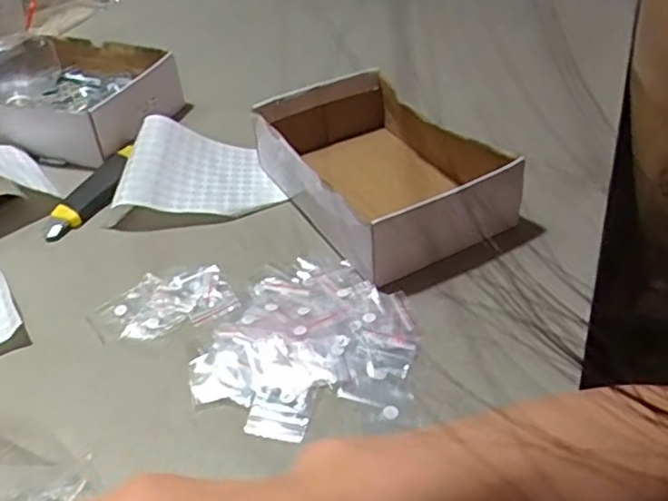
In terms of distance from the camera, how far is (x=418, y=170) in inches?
24.12

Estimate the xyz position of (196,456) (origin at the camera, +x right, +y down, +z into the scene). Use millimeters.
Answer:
(-87, 130, 405)

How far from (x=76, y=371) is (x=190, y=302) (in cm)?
9.6

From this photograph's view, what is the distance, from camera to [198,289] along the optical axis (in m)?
0.513

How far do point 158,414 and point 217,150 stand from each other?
0.315m

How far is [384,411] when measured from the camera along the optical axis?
1.373 feet

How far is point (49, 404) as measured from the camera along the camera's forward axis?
43.7 centimetres

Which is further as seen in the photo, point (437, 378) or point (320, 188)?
point (320, 188)

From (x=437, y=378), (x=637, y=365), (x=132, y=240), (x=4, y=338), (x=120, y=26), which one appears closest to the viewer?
(x=437, y=378)

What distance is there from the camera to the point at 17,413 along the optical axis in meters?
0.428

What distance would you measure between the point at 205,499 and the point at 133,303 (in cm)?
29.1

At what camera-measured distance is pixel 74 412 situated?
1.422 ft

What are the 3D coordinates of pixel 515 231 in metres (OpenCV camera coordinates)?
(0.158, -0.016, 0.560)

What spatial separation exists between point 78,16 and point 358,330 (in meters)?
0.818

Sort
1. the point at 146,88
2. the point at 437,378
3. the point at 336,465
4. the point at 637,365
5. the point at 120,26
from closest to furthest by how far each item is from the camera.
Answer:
the point at 336,465 < the point at 437,378 < the point at 146,88 < the point at 637,365 < the point at 120,26

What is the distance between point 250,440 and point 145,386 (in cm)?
9.4

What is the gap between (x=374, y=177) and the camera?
601mm

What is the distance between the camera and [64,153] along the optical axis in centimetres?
67.7

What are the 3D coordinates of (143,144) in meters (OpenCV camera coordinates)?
(-0.185, -0.103, 0.625)

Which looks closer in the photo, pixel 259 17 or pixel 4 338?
pixel 4 338

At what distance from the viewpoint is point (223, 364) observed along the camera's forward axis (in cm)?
44.8

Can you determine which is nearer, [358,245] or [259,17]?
[358,245]

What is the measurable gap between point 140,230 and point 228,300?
0.146 meters
